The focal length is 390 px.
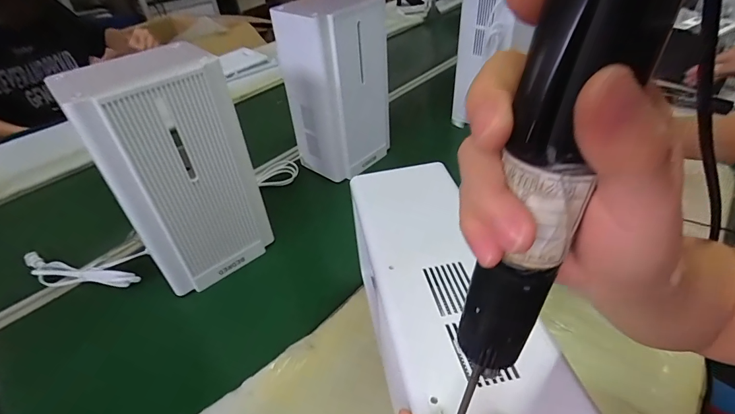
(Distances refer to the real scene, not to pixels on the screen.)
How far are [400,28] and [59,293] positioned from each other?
68.45 inches

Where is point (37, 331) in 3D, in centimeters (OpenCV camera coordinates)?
(-54.7, 20.7, 64.9)

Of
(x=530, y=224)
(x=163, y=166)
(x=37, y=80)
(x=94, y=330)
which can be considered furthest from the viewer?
(x=37, y=80)

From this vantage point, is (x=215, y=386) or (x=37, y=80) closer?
(x=215, y=386)

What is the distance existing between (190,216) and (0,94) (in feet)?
4.455

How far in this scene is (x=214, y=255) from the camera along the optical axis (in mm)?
655

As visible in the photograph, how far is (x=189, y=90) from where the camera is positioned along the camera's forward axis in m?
0.514

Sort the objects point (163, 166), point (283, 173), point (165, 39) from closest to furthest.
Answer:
point (163, 166) → point (283, 173) → point (165, 39)

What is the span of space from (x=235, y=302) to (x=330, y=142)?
0.387 metres

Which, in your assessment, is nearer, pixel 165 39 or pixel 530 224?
pixel 530 224

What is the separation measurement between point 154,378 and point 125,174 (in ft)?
1.350

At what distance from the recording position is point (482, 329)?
189 mm

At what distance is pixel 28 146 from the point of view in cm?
121.6

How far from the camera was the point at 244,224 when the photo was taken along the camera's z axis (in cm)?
66.3

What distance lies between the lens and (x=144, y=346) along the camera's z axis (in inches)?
28.05

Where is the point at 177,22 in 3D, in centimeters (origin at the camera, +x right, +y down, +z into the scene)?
(-110.2, -106.8, 225.8)

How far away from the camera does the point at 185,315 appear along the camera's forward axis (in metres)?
0.739

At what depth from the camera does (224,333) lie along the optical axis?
0.759 metres

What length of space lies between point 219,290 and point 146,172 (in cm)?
32.3

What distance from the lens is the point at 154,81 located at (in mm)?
490

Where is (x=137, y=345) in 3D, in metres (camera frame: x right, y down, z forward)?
(-0.417, 0.251, 0.708)

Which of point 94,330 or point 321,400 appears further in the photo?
point 94,330

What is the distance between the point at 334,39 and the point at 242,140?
0.845ft
